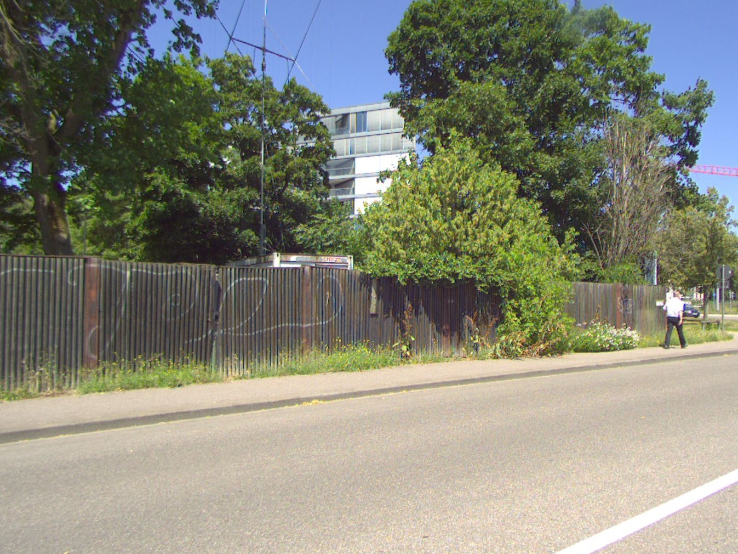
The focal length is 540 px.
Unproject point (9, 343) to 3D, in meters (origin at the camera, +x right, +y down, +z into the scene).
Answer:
(-5.40, 0.96, 8.11)

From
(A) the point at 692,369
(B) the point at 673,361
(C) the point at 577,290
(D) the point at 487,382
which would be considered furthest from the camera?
(C) the point at 577,290

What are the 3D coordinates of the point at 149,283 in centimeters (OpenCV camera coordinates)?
(-374, 11, 925)

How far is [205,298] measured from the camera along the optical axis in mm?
9733

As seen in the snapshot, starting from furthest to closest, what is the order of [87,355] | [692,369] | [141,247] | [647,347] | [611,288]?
[141,247] > [611,288] > [647,347] > [692,369] > [87,355]

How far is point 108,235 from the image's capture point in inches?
1703

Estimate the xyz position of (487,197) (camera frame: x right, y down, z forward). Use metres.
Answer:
(3.93, -2.53, 17.84)

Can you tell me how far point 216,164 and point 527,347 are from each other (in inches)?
836

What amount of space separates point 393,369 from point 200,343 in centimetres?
369

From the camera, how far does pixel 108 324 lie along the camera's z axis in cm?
892

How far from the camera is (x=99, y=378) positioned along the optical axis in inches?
333

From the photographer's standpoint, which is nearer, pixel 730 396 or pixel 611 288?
pixel 730 396

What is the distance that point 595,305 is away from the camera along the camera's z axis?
17.6 meters

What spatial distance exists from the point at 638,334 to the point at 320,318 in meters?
12.0

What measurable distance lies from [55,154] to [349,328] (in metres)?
9.88

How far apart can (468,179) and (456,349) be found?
18.4ft

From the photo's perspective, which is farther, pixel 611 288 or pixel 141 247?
pixel 141 247

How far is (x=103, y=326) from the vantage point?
8.88 m

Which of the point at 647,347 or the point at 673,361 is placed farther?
the point at 647,347

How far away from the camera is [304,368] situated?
34.4 feet

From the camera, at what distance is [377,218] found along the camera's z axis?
17.4 metres

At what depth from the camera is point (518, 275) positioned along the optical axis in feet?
49.8

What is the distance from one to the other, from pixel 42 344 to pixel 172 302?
2050 millimetres
